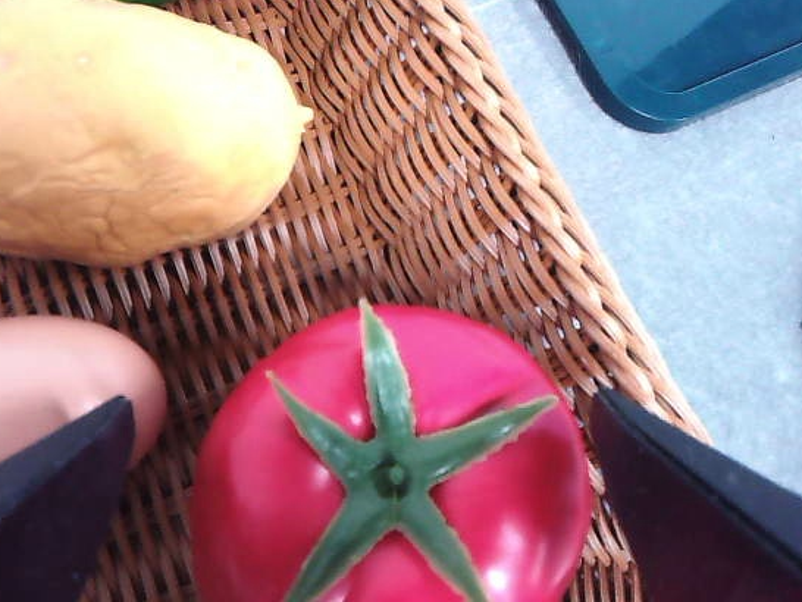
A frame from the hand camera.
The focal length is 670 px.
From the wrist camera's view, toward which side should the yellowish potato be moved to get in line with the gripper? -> right
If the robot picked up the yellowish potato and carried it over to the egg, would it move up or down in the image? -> down
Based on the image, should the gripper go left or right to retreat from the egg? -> right
